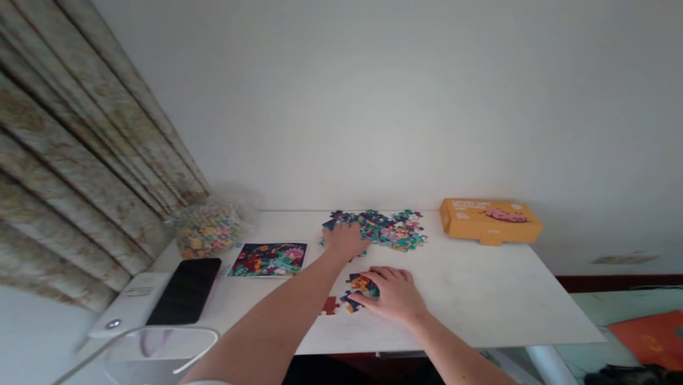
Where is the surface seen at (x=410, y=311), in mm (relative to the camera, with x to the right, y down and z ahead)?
(117, 269, 350)

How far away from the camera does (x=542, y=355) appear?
1.590ft

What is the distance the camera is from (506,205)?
601mm

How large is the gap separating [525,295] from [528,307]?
34mm

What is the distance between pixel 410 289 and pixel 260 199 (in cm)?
59.4

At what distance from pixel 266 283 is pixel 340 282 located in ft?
0.501

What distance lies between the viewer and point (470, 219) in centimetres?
56.3

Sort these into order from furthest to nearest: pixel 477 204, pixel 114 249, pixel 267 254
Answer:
1. pixel 477 204
2. pixel 267 254
3. pixel 114 249

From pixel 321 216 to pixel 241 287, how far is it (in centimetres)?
31.0

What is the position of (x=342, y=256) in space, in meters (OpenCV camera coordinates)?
(0.003, 0.169, 0.446)

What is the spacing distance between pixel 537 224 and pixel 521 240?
0.067m

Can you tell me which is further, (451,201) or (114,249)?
(451,201)

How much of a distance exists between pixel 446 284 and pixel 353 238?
0.242 metres

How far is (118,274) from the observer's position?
45.0 cm

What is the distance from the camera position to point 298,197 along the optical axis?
78.9cm

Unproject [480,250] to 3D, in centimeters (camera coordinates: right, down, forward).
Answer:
(34.7, 19.1, 53.0)

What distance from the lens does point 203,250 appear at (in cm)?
53.2

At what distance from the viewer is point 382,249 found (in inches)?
21.43

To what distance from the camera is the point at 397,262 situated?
51.0 centimetres

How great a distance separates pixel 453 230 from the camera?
560 mm

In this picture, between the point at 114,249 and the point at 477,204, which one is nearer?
the point at 114,249

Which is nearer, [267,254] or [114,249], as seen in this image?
[114,249]

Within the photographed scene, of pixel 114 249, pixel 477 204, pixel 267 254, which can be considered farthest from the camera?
pixel 477 204
